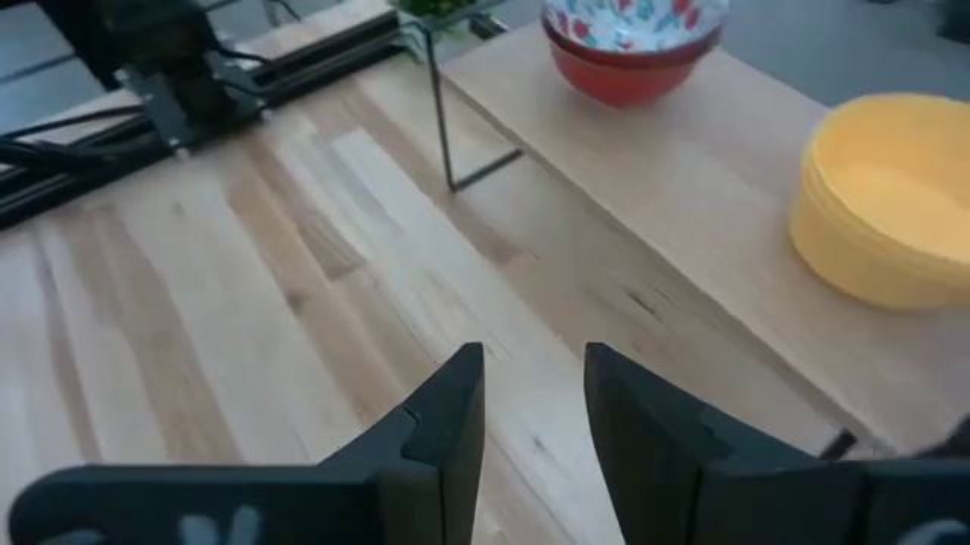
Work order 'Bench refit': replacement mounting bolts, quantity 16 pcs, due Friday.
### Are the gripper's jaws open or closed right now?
The gripper is open, with a gap between its two jaws.

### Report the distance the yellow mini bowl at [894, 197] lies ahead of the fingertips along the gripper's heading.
18.3 centimeters from the fingertips.

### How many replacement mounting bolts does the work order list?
16 pcs

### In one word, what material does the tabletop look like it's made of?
Wood

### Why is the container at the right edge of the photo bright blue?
It isn't blue; it's yellow.

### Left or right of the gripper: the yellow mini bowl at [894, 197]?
I'd say right.

